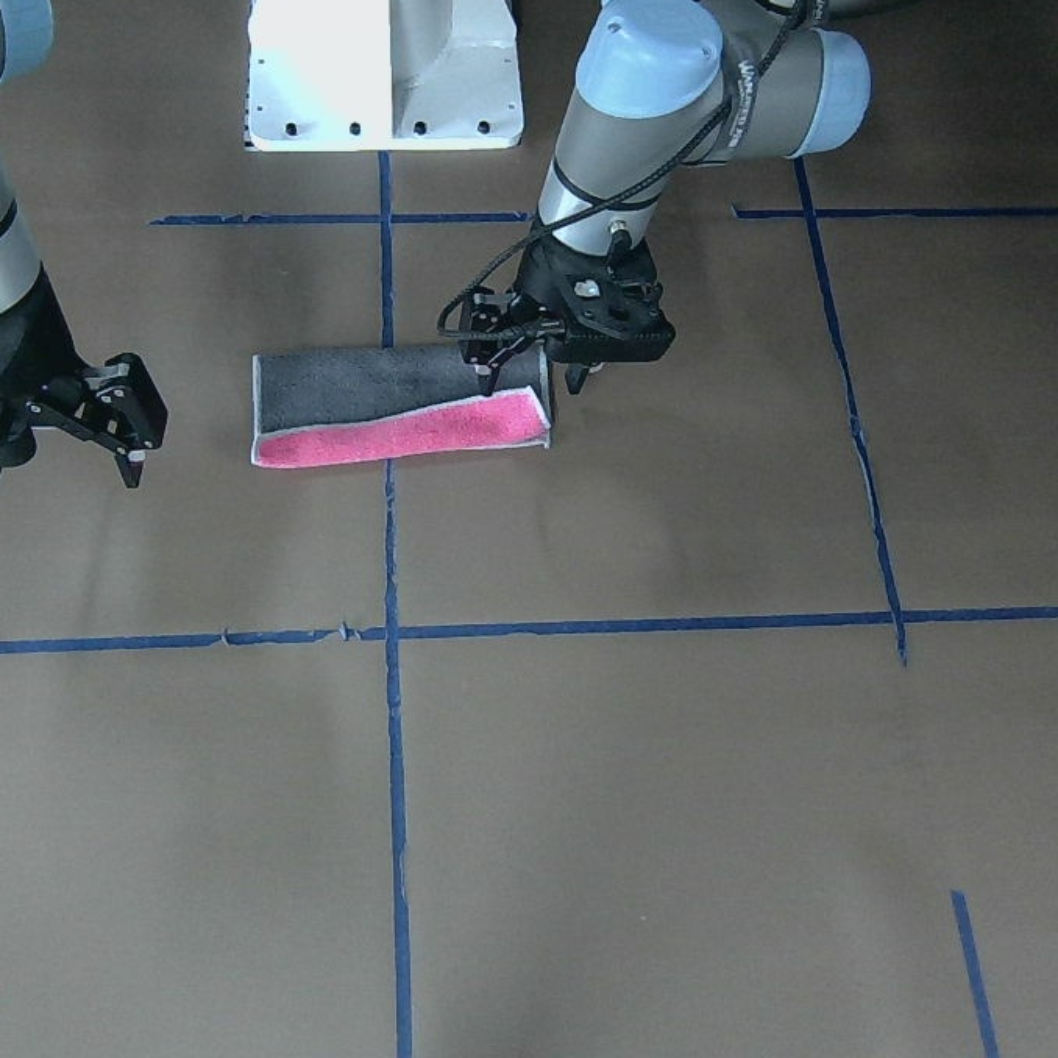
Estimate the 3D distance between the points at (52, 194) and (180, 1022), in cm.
71.4
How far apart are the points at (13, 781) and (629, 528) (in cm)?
50.6
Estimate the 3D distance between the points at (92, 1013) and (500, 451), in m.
0.505
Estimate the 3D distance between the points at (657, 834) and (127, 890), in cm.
37.8
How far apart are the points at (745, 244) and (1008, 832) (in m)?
0.547
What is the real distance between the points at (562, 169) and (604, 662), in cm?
36.9
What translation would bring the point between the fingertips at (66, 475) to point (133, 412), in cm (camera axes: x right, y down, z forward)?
6.6, -3.5, -7.0
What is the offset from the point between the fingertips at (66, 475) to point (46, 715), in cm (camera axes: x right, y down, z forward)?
-4.9, 17.5, 9.0
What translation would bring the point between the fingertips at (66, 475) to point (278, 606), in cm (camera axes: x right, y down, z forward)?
11.6, 9.9, 13.5
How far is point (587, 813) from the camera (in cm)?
78.5
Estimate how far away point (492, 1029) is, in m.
0.725
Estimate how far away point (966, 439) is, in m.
0.927
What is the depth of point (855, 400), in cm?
93.7
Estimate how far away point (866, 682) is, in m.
0.839
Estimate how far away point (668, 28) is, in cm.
61.1
